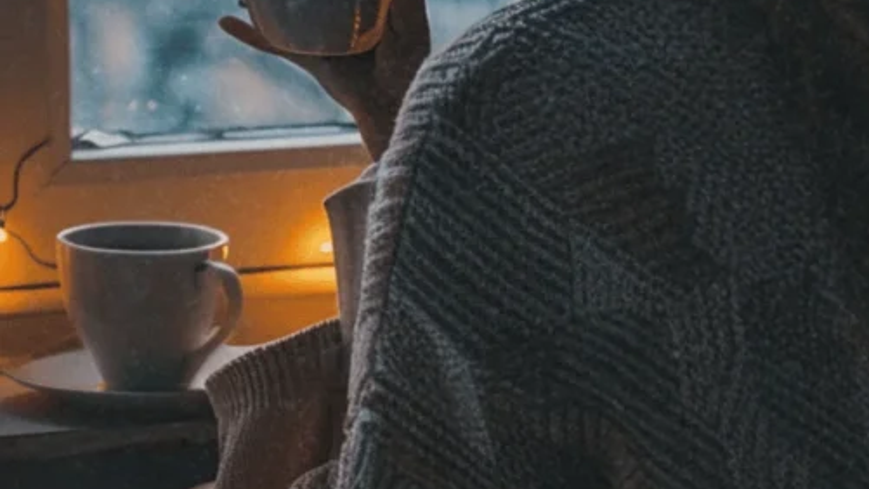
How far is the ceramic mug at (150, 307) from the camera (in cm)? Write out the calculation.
Opposite edges: (67, 305), (242, 305)
Real size ~ 9.8 cm
Size in the image = 242 - 67 = 175 px
Focal length ~ 2200 px
Distance = focal length * real size / size in the image = 2200 * 9.8 / 175 = 123.2 cm
